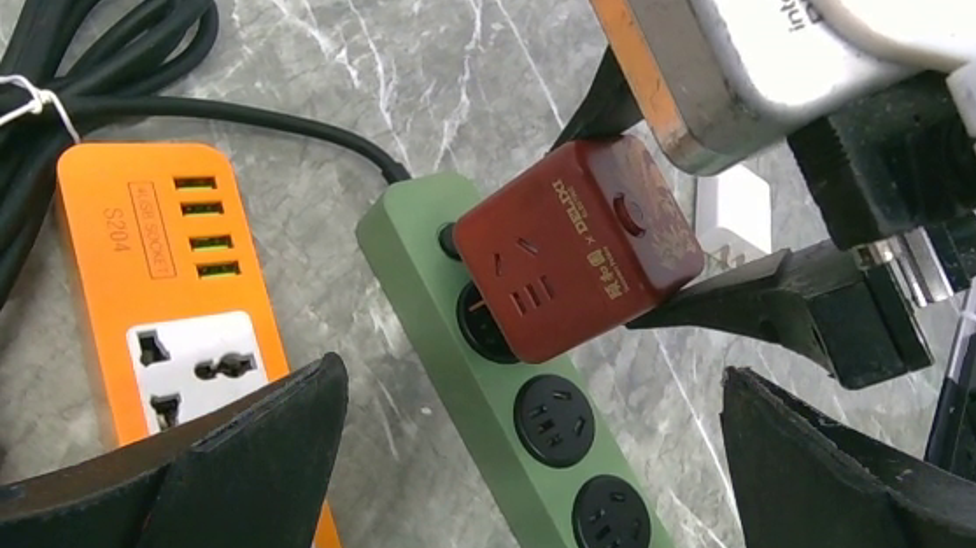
Prompt: To move the orange power strip at (x=177, y=295) off the picture by the shortest route, should it be slid left or right?
Response: left

Prompt: If you swept your gaze across the photo from one side edge to the other, which edge, right or left, should you start from to reach the orange power strip at (x=177, y=295) as early as possible?
Response: left

